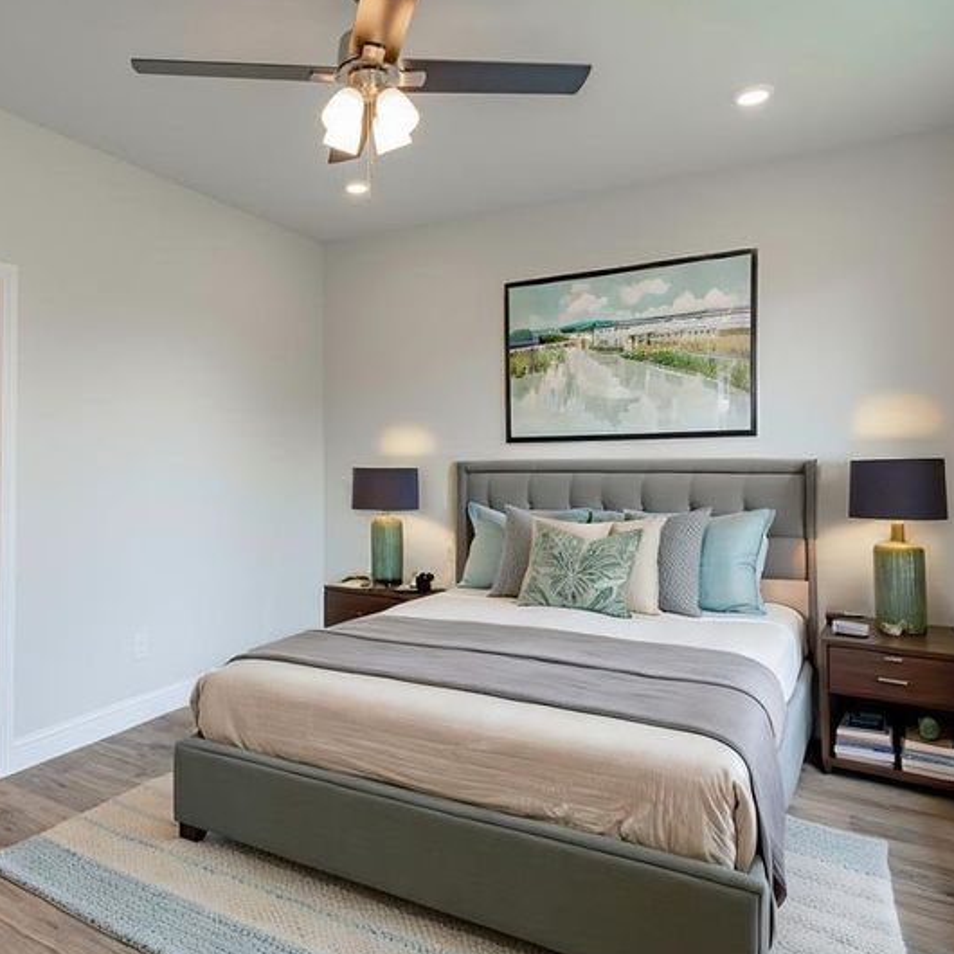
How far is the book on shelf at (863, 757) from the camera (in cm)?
310.7
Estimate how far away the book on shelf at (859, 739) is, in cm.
314.1
